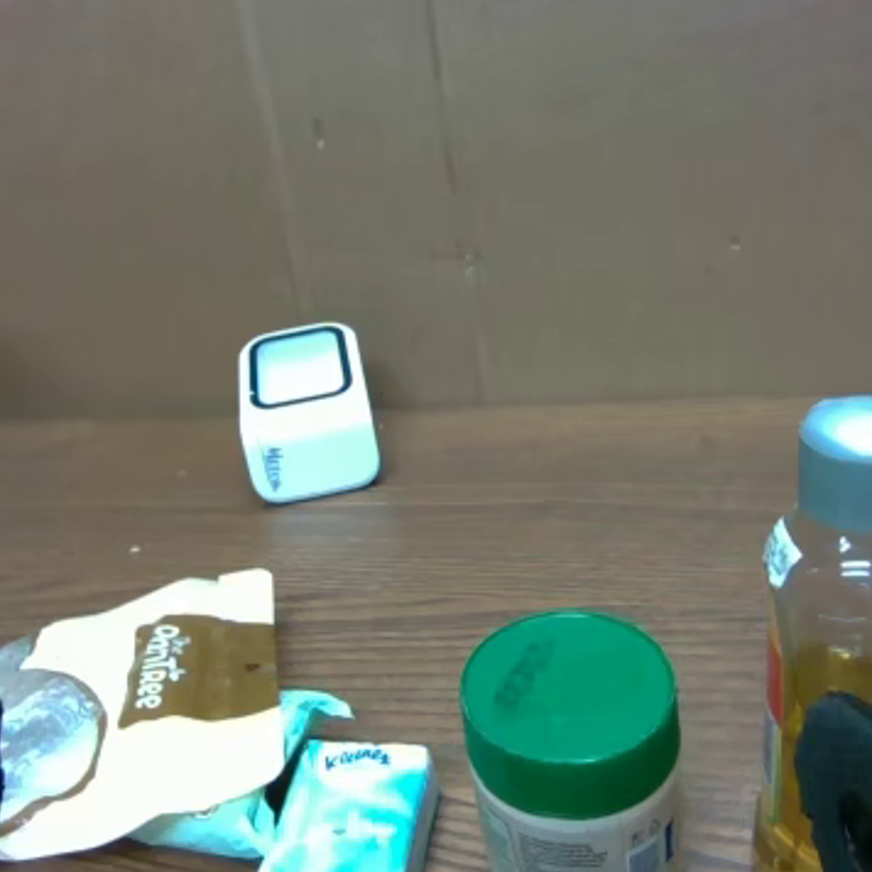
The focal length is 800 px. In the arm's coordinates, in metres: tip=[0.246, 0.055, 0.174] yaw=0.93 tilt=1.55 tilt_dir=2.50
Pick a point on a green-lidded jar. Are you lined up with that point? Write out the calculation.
Green-lidded jar: at (569, 748)
Going straight down, the gripper lands: below the picture
Error right in the picture ≈ 0.026 m
Error up in the picture ≈ 0.091 m
Picture right, in the arm's axes = (cos(yaw), sin(yaw)) = (cos(0.93), sin(0.93)) = (0.598, 0.802)
Picture up, in the arm's axes = (-sin(yaw), cos(yaw)) = (-0.802, 0.598)
Move = error right × picture right + error up × picture up = 0.026 × (0.598, 0.802) + 0.091 × (-0.802, 0.598) = (-0.057, 0.075) m
New position = tip + move = (0.246, 0.055) + (-0.057, 0.075) = (0.189, 0.130) m
Distance to move = √((-0.057)² + 0.075²) = 0.094 m
Lined up (within 0.02 m)? 0.094 ≥ 0.02, so no
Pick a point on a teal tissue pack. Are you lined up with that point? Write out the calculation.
Teal tissue pack: at (351, 814)
Going straight down, the gripper lands: below the picture
Error right in the picture ≈ -0.049 m
Error up in the picture ≈ 0.124 m
Picture right, in the arm's axes = (cos(yaw), sin(yaw)) = (cos(0.93), sin(0.93)) = (0.598, 0.802)
Picture up, in the arm's axes = (-sin(yaw), cos(yaw)) = (-0.802, 0.598)
Move = error right × picture right + error up × picture up = -0.049 × (0.598, 0.802) + 0.124 × (-0.802, 0.598) = (-0.129, 0.035) m
New position = tip + move = (0.246, 0.055) + (-0.129, 0.035) = (0.117, 0.090) m
Distance to move = √((-0.129)² + 0.035²) = 0.134 m
Lined up (within 0.02 m)? 0.134 ≥ 0.02, so no
